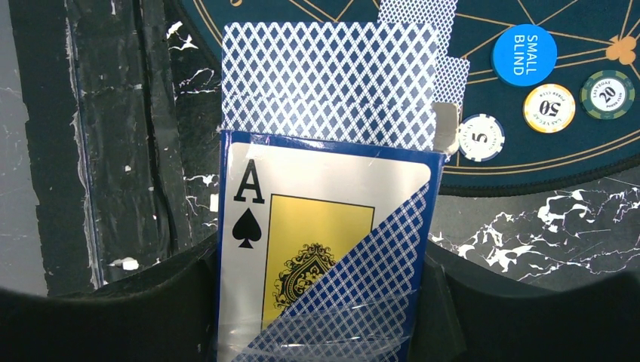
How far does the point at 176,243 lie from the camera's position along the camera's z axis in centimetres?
30.6

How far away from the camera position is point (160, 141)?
305 mm

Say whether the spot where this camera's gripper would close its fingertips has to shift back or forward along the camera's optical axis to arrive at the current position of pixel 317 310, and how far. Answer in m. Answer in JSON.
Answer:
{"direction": "back", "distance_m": 0.049}

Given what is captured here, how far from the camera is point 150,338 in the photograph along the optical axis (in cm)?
6.5

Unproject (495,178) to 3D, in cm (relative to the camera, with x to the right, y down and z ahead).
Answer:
(14.7, -0.5, 27.4)

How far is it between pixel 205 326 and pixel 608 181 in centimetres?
32.9

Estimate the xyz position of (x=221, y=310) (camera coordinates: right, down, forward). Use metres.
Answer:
(-0.031, 0.040, 0.103)

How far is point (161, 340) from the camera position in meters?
0.069

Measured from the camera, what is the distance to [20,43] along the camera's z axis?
308mm

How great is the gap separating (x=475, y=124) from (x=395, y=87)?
21.0 cm

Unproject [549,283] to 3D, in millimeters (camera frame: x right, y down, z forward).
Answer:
(197, 86, 278)

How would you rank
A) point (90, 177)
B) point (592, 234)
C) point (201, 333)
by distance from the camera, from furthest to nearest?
point (90, 177) > point (592, 234) > point (201, 333)

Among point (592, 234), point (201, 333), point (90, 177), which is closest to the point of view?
point (201, 333)

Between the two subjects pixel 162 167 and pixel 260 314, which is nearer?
pixel 260 314

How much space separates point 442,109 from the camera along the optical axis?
93 mm

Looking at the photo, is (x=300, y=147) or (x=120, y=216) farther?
(x=120, y=216)

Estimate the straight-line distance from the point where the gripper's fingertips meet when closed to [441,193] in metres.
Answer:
0.168

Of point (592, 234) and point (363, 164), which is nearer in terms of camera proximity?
point (363, 164)

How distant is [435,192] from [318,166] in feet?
0.111

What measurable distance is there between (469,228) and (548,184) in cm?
7.4

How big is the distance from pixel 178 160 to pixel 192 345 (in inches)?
9.76

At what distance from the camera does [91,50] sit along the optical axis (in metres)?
0.306

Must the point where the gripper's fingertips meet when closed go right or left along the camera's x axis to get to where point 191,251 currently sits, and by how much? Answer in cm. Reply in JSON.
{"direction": "left", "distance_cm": 4.0}

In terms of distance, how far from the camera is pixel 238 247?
0.101 meters

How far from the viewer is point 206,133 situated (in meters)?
0.298

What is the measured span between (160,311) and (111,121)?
0.302 metres

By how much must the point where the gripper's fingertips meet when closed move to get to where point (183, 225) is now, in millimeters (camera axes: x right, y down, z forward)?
(-126, 20, 155)
